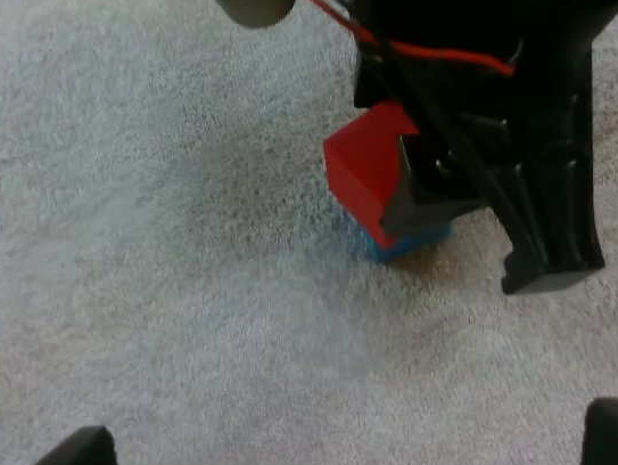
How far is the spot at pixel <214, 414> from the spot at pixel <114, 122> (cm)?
16.7
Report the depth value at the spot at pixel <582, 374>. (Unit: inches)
11.8
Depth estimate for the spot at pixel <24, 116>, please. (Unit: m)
0.387
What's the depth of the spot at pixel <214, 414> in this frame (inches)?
12.6
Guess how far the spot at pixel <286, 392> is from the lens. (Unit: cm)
31.7
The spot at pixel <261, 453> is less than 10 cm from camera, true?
nope
